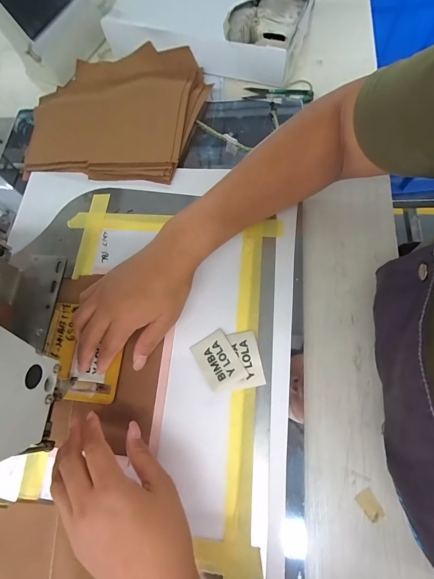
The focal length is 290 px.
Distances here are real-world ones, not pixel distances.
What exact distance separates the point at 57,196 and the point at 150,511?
0.39 metres

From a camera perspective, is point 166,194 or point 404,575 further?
point 166,194

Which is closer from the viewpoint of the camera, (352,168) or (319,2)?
(352,168)

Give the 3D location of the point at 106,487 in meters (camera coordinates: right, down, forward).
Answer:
(-0.084, 0.150, 0.217)

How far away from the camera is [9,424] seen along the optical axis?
0.650 feet

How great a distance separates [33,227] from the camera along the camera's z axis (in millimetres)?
390

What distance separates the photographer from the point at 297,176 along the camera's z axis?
0.958 ft

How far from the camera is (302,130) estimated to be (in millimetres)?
278

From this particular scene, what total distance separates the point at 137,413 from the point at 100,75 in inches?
22.18

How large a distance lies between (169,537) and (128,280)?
21.2cm

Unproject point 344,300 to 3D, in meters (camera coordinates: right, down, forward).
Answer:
(0.149, 0.013, 0.335)

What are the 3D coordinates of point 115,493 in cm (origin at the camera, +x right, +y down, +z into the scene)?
(-7.6, 15.4, 21.6)

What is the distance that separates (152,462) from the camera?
0.25 metres

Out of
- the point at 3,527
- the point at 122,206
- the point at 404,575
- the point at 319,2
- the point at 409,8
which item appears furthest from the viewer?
the point at 409,8

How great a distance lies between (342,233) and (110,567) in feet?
1.27

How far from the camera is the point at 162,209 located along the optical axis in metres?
0.38

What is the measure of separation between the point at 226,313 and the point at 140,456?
16.1cm

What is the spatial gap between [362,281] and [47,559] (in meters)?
0.44

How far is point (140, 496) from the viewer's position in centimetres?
22.3

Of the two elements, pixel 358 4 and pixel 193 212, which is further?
pixel 358 4

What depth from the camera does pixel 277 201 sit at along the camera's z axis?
310 mm

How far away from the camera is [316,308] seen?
1.093 feet

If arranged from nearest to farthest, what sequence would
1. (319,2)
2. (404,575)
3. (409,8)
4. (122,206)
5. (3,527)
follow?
(404,575)
(3,527)
(122,206)
(319,2)
(409,8)
